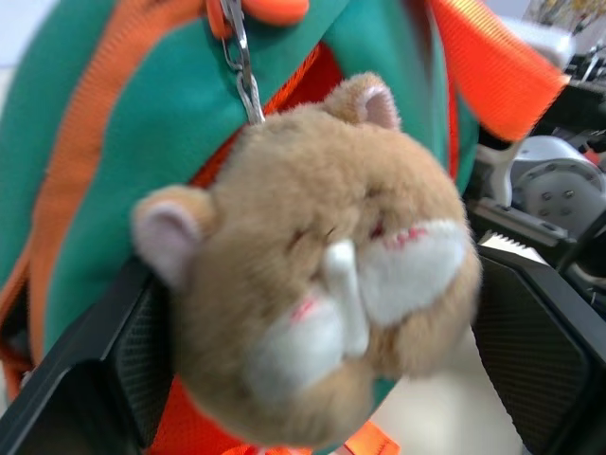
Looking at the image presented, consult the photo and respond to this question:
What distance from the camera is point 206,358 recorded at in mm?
67

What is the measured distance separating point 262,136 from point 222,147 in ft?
0.035

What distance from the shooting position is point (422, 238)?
70mm

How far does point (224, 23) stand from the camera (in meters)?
0.081

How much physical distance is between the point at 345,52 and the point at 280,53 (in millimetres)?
21

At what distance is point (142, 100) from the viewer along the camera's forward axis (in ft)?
0.259

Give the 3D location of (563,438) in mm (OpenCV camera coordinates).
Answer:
(44, 35, 62)

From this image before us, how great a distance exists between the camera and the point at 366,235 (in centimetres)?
7.1

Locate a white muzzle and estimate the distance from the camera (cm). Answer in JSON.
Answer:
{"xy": [348, 294], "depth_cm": 6.9}

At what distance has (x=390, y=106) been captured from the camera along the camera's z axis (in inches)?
3.04

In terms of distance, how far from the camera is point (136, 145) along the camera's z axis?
80mm

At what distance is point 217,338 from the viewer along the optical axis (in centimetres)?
6.7

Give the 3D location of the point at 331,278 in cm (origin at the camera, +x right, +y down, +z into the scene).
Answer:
(0.5, 0.9, 6.8)
